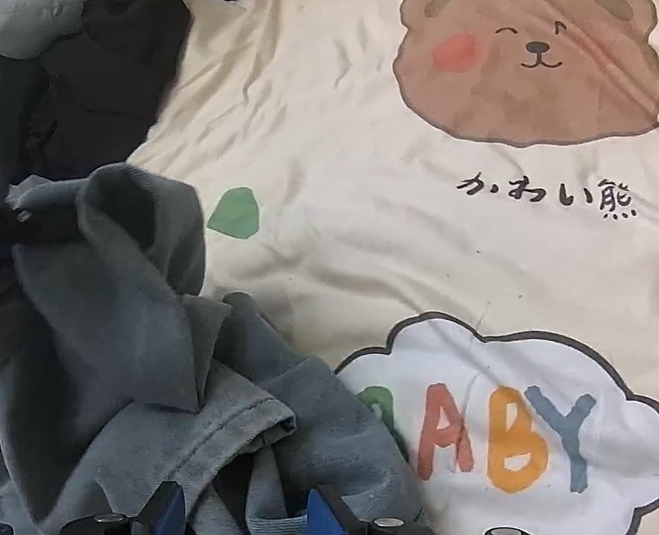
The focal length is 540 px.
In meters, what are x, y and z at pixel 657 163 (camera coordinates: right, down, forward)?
(0.173, -0.062, 0.246)

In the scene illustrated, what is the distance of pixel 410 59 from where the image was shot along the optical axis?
0.373 m

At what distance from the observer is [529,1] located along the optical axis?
342 millimetres

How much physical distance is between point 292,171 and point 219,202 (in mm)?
64

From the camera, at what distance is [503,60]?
0.330 meters

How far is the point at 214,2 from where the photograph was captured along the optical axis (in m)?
0.507

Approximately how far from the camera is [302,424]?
249 millimetres

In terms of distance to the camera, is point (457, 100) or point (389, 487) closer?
point (389, 487)

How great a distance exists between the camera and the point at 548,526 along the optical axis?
0.630 feet

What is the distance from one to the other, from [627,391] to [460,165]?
15.9 centimetres

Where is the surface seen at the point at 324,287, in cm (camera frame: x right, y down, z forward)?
(-0.3, 1.2, 31.6)

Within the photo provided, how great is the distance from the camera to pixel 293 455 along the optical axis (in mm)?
243

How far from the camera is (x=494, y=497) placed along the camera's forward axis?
21.0cm

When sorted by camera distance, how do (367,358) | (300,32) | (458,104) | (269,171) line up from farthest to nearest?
(300,32) > (269,171) > (458,104) > (367,358)

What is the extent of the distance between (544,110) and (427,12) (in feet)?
0.486

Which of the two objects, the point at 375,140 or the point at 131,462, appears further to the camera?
the point at 375,140

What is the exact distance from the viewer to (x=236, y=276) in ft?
1.171

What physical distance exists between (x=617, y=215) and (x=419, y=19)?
0.230 m

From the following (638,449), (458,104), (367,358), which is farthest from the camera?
(458,104)

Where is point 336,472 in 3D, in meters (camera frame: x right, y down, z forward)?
(0.004, 0.091, 0.232)

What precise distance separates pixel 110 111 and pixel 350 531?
1.579 ft

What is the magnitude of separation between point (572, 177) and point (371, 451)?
17.6 cm

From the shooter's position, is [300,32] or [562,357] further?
[300,32]
